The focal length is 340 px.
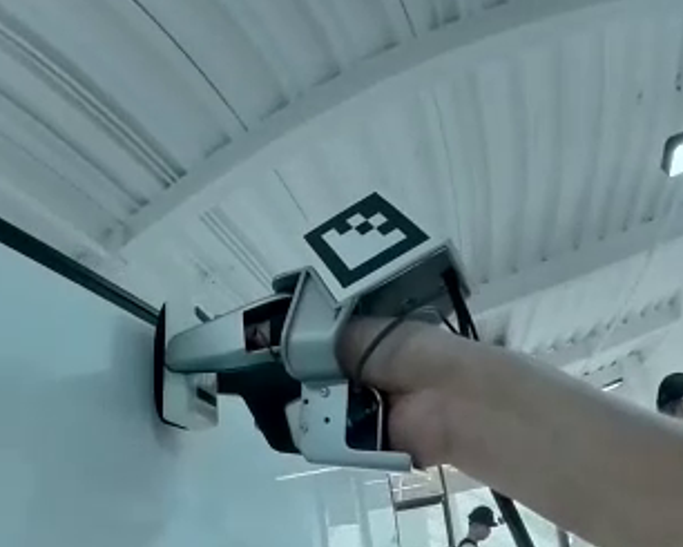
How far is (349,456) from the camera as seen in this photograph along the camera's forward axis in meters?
0.165

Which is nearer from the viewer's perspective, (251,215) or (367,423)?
(367,423)

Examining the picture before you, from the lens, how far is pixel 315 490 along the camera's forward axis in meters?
0.487

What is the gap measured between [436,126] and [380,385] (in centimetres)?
173.3

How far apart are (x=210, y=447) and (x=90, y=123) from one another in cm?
144.1

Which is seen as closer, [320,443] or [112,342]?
[320,443]

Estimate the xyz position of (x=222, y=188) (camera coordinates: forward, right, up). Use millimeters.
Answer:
(1364, -455, 362)

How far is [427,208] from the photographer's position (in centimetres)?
204.9

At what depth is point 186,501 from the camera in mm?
233

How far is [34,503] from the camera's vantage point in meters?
0.112

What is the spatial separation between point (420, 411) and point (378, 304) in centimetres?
6.2

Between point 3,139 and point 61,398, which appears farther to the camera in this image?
point 3,139

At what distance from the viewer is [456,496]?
194.56 inches

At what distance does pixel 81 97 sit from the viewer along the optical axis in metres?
1.053

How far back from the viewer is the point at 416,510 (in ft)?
15.872

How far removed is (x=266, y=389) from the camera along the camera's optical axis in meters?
0.234

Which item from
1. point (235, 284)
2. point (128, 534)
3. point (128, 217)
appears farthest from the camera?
point (235, 284)

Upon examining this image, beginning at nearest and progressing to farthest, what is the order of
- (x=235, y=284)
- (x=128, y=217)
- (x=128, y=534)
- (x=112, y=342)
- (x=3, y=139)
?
(x=128, y=534) < (x=112, y=342) < (x=3, y=139) < (x=128, y=217) < (x=235, y=284)

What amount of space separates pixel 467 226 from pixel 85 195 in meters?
2.096

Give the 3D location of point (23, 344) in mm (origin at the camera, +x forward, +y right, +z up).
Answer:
(161, -213, -37)

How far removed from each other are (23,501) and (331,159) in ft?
5.554

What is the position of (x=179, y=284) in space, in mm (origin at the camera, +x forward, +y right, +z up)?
(1932, -957, -32)

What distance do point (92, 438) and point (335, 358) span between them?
0.613 feet
